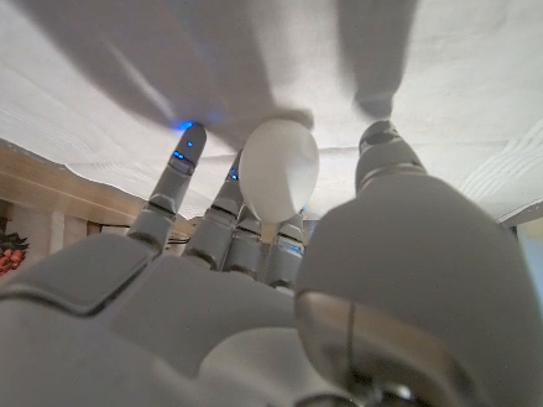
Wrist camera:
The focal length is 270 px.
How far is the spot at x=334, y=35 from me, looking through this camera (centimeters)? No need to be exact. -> Maybe 9cm.
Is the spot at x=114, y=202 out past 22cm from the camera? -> Yes
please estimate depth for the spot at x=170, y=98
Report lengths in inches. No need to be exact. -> The spot at x=170, y=98 sits about 5in away.
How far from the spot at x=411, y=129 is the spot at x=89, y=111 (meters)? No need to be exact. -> The distance is about 0.17m.
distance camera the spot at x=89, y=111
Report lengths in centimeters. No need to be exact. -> About 15cm.
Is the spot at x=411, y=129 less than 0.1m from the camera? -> No
